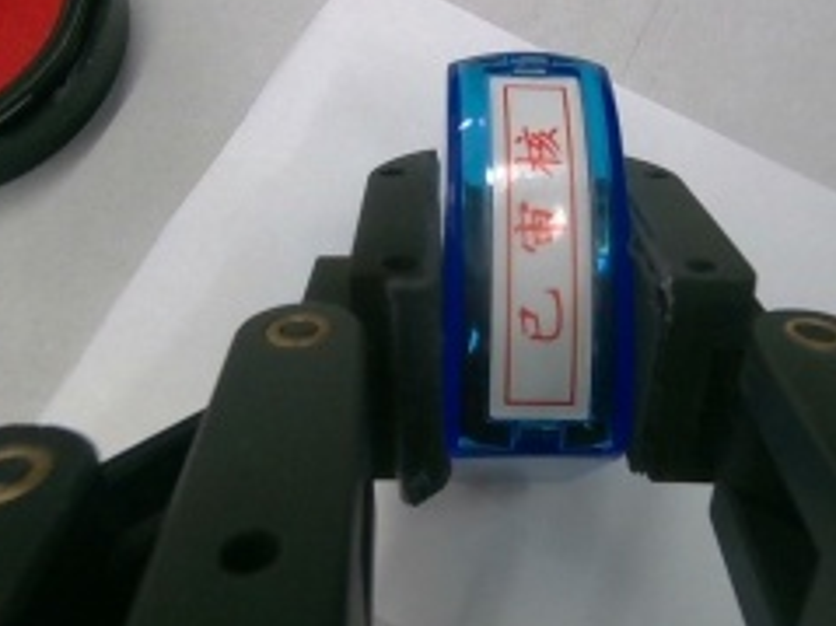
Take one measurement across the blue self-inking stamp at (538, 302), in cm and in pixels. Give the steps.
Actual size ~ 5.3 cm
Endpoints: (538, 54), (538, 452)
Apparent size = 452 - 54 = 398 px
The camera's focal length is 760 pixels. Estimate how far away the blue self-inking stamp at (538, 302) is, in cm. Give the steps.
Distance from the camera = focal length * actual size / apparent size = 760 * 5.3 / 398 = 10.1 cm
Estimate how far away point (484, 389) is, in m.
0.095
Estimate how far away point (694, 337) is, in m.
0.084
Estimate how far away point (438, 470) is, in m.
0.096
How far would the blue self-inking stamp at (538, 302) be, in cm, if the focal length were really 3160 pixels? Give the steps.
Distance from the camera = focal length * actual size / apparent size = 3160 * 5.3 / 398 = 42.1 cm
